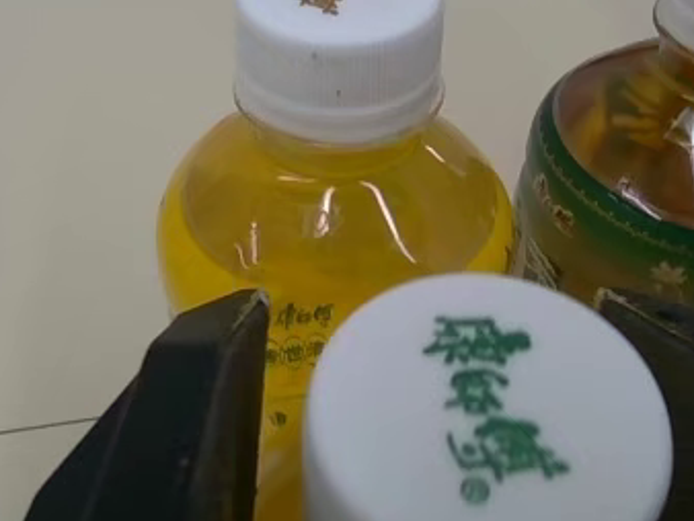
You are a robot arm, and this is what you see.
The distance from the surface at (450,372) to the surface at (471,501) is 11 mm.
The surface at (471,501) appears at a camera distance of 63 mm.
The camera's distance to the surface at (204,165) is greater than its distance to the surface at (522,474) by 70 mm.
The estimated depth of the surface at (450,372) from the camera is 70 mm.
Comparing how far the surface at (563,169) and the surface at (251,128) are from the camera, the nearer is the surface at (251,128).
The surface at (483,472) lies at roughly 64 mm from the camera.
